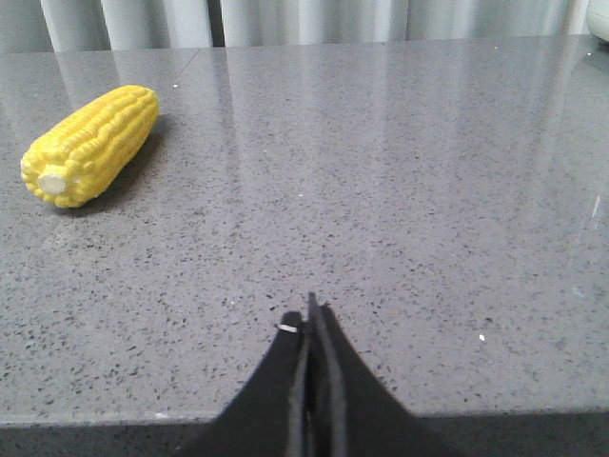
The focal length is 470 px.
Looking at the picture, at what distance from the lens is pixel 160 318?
0.213 m

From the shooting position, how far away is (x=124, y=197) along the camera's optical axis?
31.2 cm

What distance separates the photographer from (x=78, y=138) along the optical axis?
283mm

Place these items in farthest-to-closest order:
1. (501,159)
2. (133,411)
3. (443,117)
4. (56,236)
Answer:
1. (443,117)
2. (501,159)
3. (56,236)
4. (133,411)

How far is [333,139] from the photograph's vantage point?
38.6 cm

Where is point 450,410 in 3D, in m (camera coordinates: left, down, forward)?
(-0.053, 0.069, 0.169)

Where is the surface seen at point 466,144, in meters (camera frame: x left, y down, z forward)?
(-0.129, -0.057, 0.368)

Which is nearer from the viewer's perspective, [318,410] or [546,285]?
[318,410]

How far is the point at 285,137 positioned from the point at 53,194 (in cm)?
18.3

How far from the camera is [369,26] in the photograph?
702 millimetres

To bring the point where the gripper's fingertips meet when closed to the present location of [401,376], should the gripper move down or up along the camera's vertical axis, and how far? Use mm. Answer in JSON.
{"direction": "down", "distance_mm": 29}

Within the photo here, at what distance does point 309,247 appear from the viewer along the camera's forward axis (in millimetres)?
256

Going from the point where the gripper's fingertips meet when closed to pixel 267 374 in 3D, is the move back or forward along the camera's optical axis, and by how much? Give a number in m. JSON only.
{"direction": "back", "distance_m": 0.033}

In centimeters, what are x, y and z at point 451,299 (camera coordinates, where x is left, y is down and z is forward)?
(-6.9, 3.8, 21.7)

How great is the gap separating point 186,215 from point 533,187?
223 millimetres

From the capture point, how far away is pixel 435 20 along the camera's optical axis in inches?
27.87

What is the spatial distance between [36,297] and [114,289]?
37 millimetres

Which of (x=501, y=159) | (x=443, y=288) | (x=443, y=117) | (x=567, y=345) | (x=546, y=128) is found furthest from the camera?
(x=443, y=117)

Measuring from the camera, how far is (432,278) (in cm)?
23.1

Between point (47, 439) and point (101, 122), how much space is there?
7.95 inches

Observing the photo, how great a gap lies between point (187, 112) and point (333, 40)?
1.161 feet

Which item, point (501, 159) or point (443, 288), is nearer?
point (443, 288)

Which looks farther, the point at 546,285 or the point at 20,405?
the point at 546,285

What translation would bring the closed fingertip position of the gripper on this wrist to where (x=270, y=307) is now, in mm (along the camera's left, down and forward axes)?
(17, 10, 100)

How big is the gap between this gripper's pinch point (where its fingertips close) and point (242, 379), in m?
0.078

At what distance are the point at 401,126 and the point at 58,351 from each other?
31.2 cm

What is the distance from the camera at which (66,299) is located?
22.6cm
